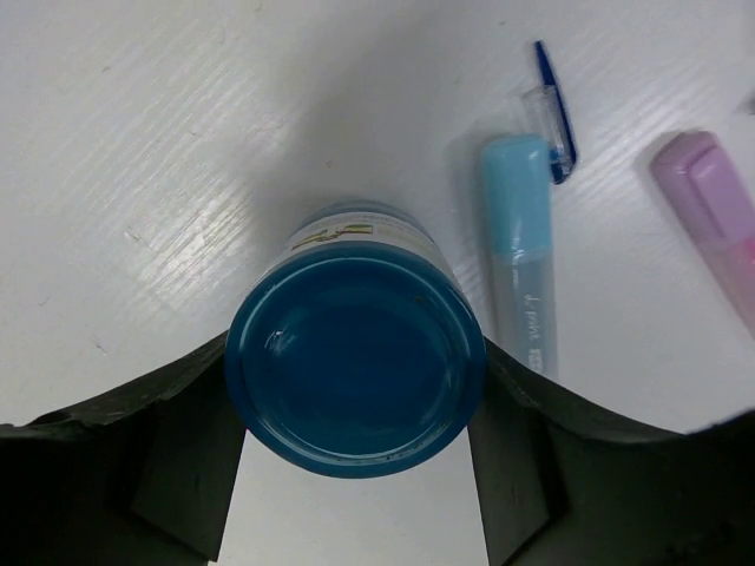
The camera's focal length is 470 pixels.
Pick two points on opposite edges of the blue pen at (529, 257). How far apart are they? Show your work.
Real size ≈ 2.2 cm
Edges: (493, 260), (551, 256)
Size in pixels = √((551 − 493)² + (260 − 256)²) = 58 px
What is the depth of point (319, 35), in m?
0.158
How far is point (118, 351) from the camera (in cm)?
19.0
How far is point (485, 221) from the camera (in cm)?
18.5
